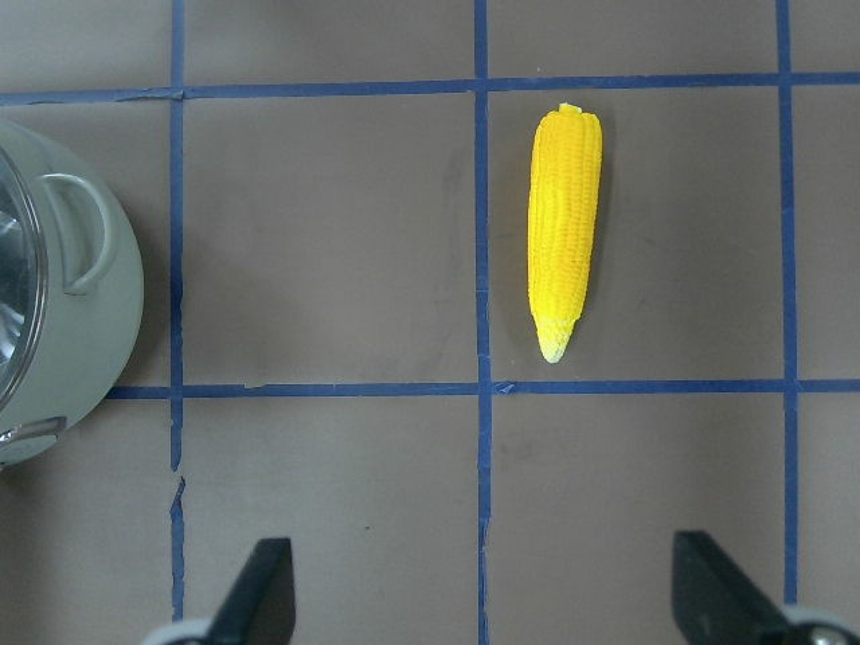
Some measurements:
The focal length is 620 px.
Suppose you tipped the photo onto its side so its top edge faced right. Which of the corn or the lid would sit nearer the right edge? the corn
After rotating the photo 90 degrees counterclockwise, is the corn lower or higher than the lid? higher
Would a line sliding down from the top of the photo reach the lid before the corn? no
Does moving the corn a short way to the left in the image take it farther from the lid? no
